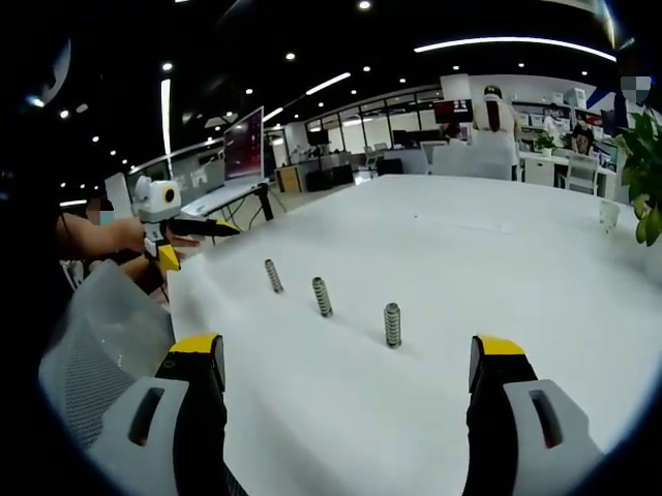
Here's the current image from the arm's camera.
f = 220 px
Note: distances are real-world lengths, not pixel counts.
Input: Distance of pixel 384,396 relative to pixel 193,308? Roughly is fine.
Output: 37 cm
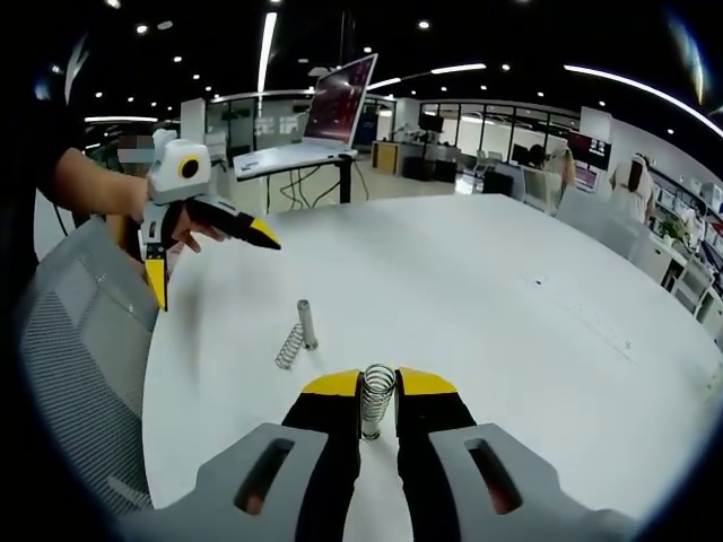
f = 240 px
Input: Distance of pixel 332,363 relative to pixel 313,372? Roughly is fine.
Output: 2 cm
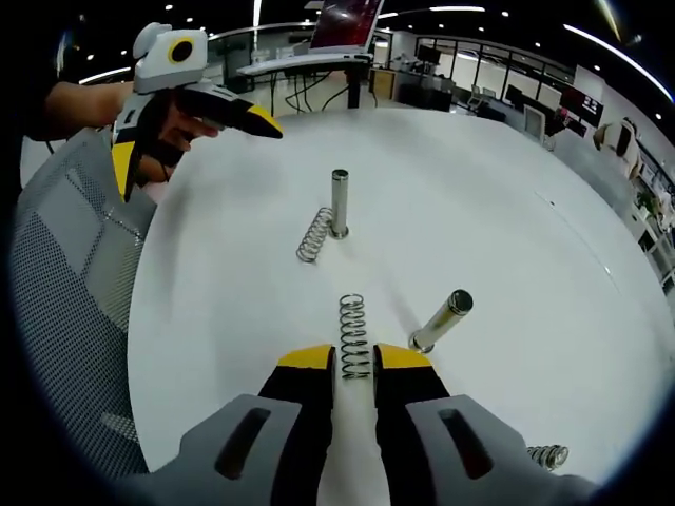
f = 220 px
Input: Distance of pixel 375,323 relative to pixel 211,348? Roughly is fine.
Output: 11 cm
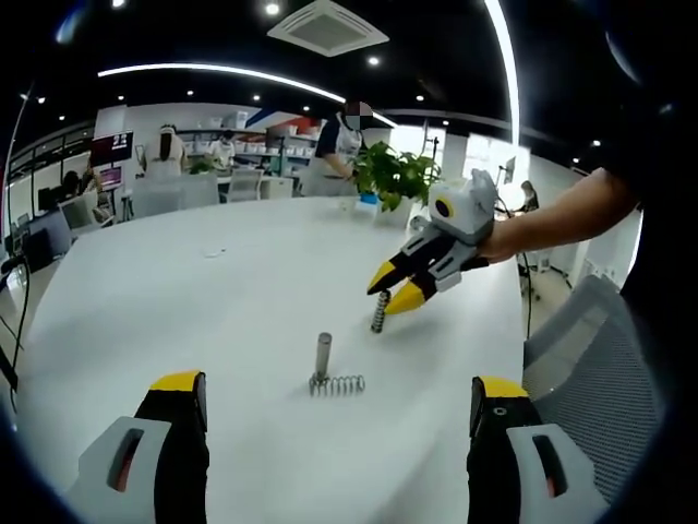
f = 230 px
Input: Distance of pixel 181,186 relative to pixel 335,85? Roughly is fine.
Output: 475 cm
